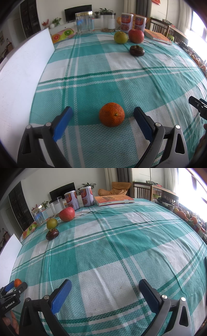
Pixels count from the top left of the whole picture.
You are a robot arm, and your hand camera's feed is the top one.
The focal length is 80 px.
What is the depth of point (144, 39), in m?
0.319
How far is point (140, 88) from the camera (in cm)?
13.6
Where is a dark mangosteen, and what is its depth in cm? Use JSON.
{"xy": [136, 50], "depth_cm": 18.9}
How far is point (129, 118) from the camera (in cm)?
10.5
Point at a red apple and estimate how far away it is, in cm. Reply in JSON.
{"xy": [136, 35], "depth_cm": 23.6}
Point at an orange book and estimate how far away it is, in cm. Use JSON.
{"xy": [158, 37], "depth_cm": 32.7}
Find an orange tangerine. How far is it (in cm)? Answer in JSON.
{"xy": [112, 114], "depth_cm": 8.6}
